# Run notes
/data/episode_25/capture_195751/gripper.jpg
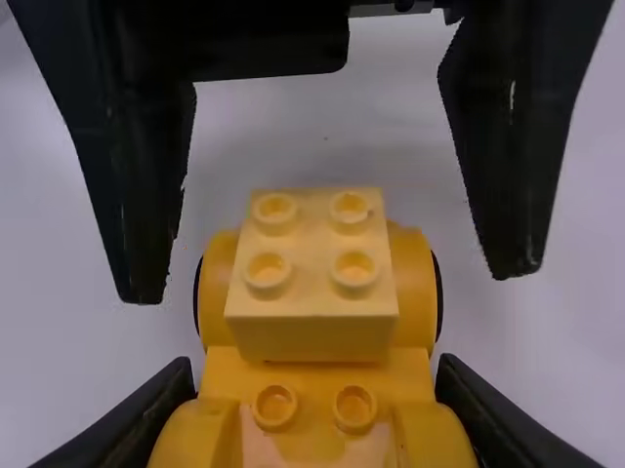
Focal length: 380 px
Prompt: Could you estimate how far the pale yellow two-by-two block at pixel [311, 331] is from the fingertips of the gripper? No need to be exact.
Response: Roughly 31 mm.

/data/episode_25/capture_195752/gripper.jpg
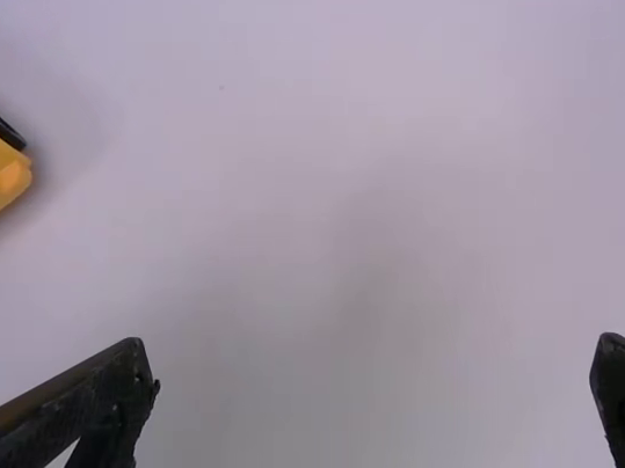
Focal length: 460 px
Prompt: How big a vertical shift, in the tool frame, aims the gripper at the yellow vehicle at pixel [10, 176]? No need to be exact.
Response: 17 mm up.

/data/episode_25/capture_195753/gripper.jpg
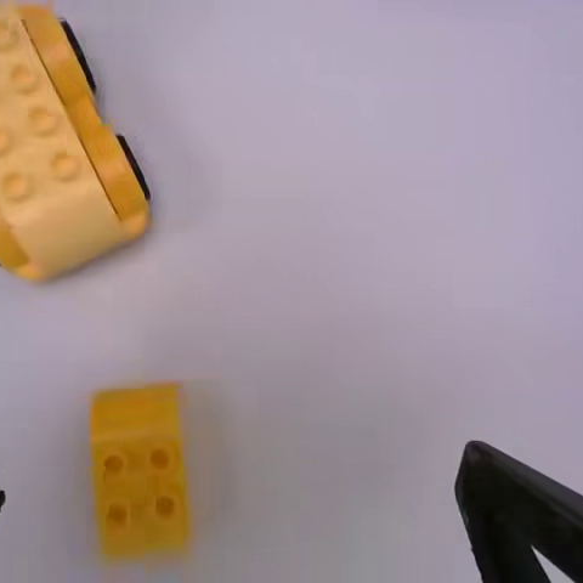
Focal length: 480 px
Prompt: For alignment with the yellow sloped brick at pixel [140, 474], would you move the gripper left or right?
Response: Left.

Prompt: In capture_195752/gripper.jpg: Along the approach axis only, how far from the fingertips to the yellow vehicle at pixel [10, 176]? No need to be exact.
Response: Roughly 56 mm.

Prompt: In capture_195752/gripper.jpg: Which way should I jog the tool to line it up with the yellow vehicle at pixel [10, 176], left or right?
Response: Left.

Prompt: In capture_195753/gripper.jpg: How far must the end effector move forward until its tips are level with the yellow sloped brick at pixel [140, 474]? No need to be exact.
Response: Roughly 47 mm.

